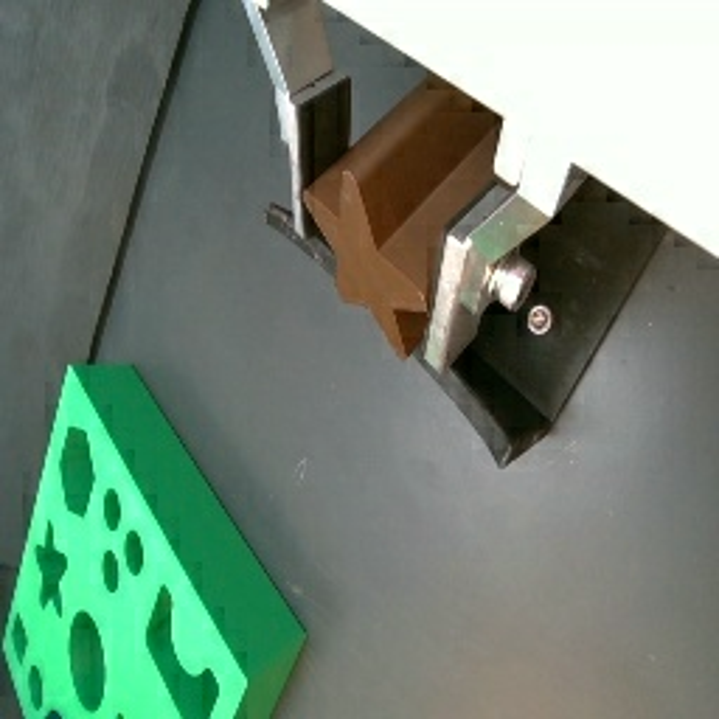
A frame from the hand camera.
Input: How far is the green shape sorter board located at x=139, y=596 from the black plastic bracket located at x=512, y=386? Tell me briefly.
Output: Best guess: 24.5 centimetres.
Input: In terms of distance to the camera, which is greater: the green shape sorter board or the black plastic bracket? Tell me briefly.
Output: The green shape sorter board.
